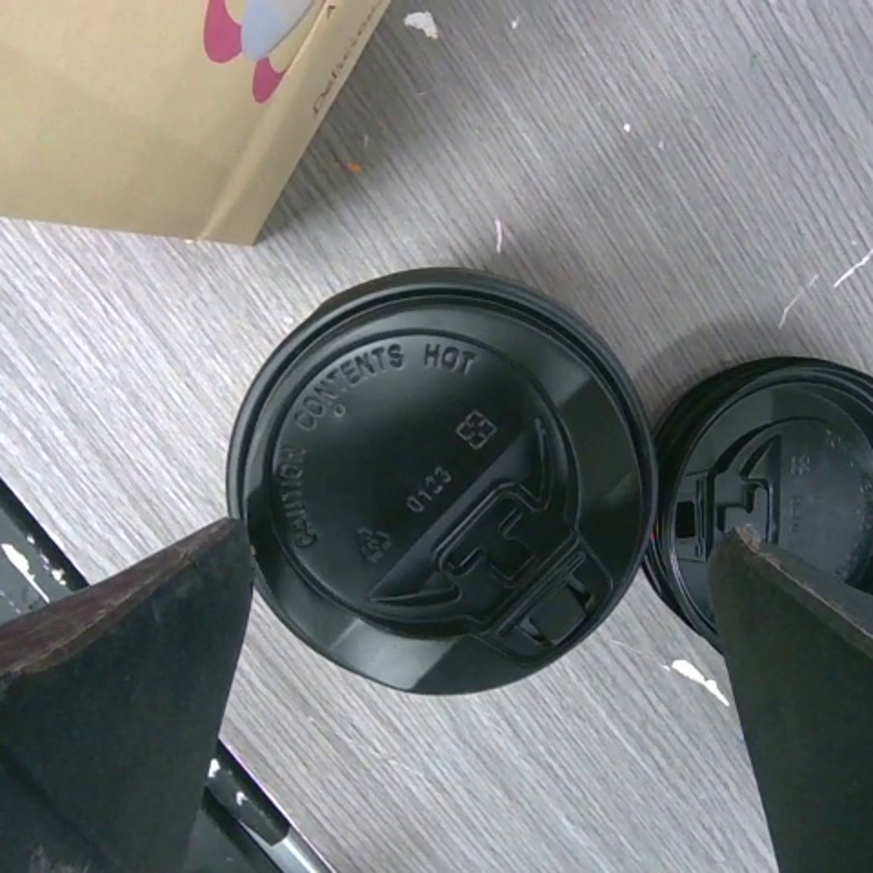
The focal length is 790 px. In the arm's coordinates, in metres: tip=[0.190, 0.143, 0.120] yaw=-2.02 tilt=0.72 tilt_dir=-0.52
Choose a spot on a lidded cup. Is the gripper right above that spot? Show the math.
Lidded cup: pixel (439, 477)
Spot straight below the gripper: (477, 533)
Gap right in the picture ~ -0.008 m
Gap up in the picture ~ 0.012 m
Picture right, in the arm's axes = (cos(yaw), sin(yaw)) = (cos(-2.02), sin(-2.02)) = (-0.434, -0.901)
Picture up, in the arm's axes = (-sin(yaw), cos(yaw)) = (0.901, -0.434)
Move = gap right * picture right + gap up * picture up = -0.008 * (-0.434, -0.901) + 0.012 * (0.901, -0.434) = (0.014, 0.002) m
Target = tip + move = (0.190, 0.143) + (0.014, 0.002) = (0.204, 0.145) m
Distance to move = sqrt(0.014**2 + 0.002**2) = 0.014 m
Lined up (within 0.02 m)? 0.014 < 0.02, so yes
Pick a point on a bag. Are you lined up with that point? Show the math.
Bag: pixel (6, 91)
Spot straight below the gripper: (477, 533)
Gap right in the picture ~ -0.054 m
Gap up in the picture ~ 0.067 m
Picture right, in the arm's axes = (cos(yaw), sin(yaw)) = (cos(-2.02), sin(-2.02)) = (-0.434, -0.901)
Picture up, in the arm's axes = (-sin(yaw), cos(yaw)) = (0.901, -0.434)
Move = gap right * picture right + gap up * picture up = -0.054 * (-0.434, -0.901) + 0.067 * (0.901, -0.434) = (0.084, 0.020) m
Target = tip + move = (0.190, 0.143) + (0.084, 0.020) = (0.274, 0.163) m
Distance to move = sqrt(0.084**2 + 0.020**2) = 0.086 m
Lined up (within 0.02 m)? 0.086 >= 0.02, so no
